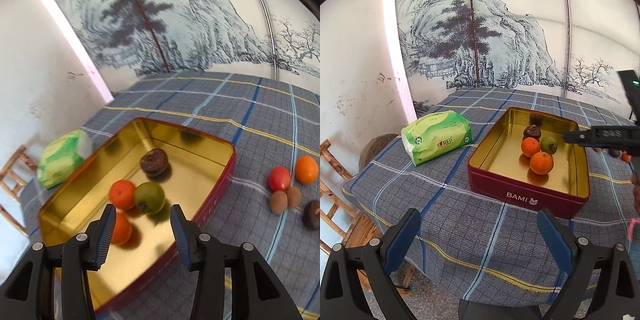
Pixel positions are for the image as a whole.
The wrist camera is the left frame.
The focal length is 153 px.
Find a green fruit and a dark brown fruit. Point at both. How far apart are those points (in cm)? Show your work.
Green fruit: pixel (150, 200), depth ~ 16.2 cm
Dark brown fruit: pixel (154, 161), depth ~ 20.9 cm
Offset in the image plane ~ 4.4 cm
Depth offset = 20.9 - 16.2 = 4.7 cm
Straight-line distance = sqrt(offset in the image plane**2 + depth offset**2) = sqrt(4.4**2 + 4.7**2) = 6.4 cm
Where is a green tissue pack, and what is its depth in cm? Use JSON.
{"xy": [62, 161], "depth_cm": 26.9}
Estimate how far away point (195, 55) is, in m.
0.485
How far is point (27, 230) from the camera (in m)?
0.243
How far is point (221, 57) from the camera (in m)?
0.423
